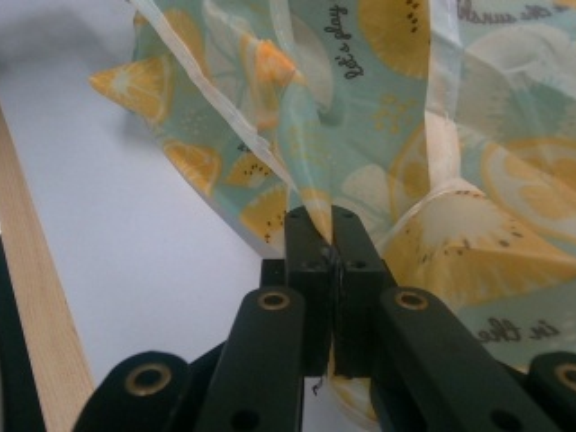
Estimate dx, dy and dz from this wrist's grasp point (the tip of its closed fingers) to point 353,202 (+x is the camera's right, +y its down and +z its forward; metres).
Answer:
(0.020, -0.012, 0.055)

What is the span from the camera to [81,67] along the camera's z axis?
0.920 ft

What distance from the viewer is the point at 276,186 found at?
0.167 metres

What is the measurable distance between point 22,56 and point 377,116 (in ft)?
0.955

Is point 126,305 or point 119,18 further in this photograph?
point 119,18

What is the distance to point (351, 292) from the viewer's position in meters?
0.075

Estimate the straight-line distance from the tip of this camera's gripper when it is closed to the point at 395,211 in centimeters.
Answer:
6.3

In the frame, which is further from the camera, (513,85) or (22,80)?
(22,80)

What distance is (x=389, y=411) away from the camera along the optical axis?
6.7 cm

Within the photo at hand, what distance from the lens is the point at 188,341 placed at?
0.544 feet

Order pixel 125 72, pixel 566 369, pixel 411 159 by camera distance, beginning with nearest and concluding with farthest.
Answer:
1. pixel 566 369
2. pixel 411 159
3. pixel 125 72

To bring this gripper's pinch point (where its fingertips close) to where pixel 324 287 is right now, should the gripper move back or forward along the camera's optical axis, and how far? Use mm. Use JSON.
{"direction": "back", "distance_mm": 35}

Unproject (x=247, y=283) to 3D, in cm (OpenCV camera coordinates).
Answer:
(-1.8, 3.0, 17.3)

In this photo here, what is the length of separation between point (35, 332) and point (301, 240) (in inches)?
6.54

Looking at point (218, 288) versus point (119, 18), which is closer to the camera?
point (218, 288)

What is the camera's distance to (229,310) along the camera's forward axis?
16.8cm

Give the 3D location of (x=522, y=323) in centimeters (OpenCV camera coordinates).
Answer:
(6.3, 2.9, 10.5)

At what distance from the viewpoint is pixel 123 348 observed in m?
0.171

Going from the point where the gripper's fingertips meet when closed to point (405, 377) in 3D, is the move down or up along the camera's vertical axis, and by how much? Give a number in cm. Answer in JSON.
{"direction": "down", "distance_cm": 1.8}

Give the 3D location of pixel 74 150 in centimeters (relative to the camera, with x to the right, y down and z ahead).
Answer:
(-13.0, -4.0, 23.7)

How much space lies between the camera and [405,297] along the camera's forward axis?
0.071 meters

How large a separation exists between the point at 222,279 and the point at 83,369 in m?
0.072

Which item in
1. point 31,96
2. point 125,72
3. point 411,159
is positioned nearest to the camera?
point 411,159

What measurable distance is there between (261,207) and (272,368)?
0.119 m

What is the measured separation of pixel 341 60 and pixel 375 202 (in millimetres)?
70

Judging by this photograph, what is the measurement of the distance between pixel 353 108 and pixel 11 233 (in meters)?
0.203

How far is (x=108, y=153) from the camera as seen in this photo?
9.12 inches
